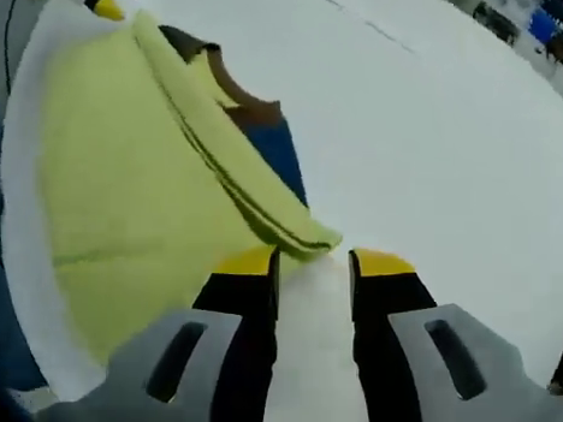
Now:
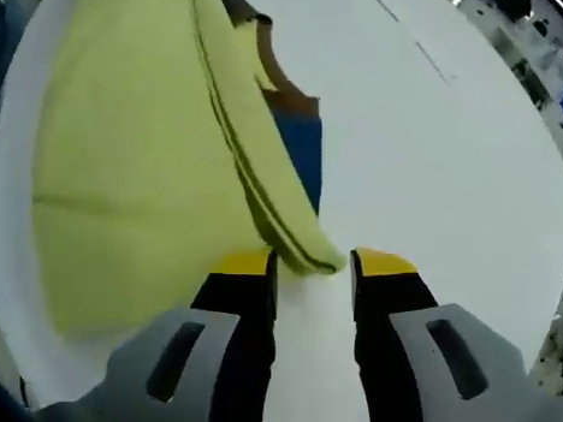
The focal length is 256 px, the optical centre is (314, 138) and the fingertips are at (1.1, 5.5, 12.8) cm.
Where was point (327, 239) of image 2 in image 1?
[319, 224]
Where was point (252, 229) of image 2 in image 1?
[248, 233]
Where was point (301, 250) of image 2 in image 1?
[296, 239]
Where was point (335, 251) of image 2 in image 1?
[328, 232]
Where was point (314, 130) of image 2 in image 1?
[282, 131]
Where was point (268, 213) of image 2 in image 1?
[259, 214]
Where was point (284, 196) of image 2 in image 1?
[269, 196]
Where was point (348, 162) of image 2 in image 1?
[322, 151]
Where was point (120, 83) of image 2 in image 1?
[101, 141]
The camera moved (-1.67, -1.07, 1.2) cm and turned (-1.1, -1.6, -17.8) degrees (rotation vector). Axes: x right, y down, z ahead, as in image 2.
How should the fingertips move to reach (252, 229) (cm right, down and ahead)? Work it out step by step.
Match in image 1: (248, 233)
Lens distortion: small
Without the rotation = (248, 233) rotated by (1.1, 1.6, 17.8) degrees = (231, 204)
Disparity in y = 204 - 229 = -25 px
Pixels from centre = 204 - 138 = 66 px
Depth = (focal length * move down - pixels from centre * move ahead) / disparity = (256 * (-1.07) - 66 * 1.2) / (-25) = (-273.92 - 79.2) / (-25) = -353.12 / (-25) = 14.1 cm
Right of the camera ~ -3.7 cm
Down from the camera ~ 5.3 cm
From the fingertips = (right, down, depth) - fingertips = (-3.7, 5.3, 14.1) - (1.1, 5.5, 12.8) = (-4.8, -0.2, 1.3) cm
Is that point where the fingertips would close? maybe
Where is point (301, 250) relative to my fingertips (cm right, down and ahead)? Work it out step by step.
Match in image 1: (296, 239)
Lens distortion: small
Without the rotation = (296, 239) rotated by (1.1, 1.6, 17.8) degrees = (274, 224)
Disparity in x = 274 - 301 = -27 px
Pixels from centre = 274 - 314 = -40 px
Depth = (focal length * move right - pixels from centre * move ahead) / disparity = (256 * (-1.67) - (-40) * 1.2) / (-27) = (-427.52 - (-48)) / (-27) = -379.52 / (-27) = 14.1 cm
Right of the camera ~ -0.8 cm
Down from the camera ~ 6.6 cm
From the fingertips = (right, down, depth) - fingertips = (-0.8, 6.6, 14.1) - (1.1, 5.5, 12.8) = (-1.9, 1.1, 1.3) cm
Is that point where the fingertips would close? maybe
